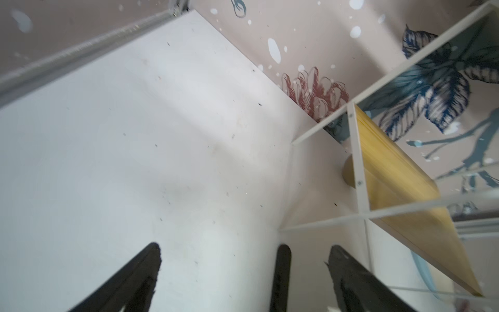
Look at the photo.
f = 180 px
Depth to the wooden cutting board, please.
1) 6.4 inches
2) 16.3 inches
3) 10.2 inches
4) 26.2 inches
3
